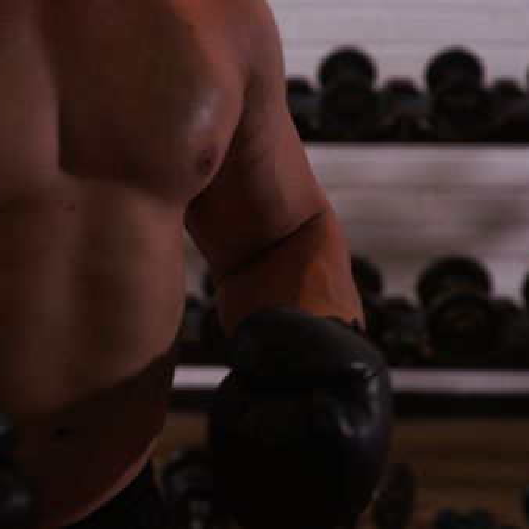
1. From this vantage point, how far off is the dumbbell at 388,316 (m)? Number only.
3.22
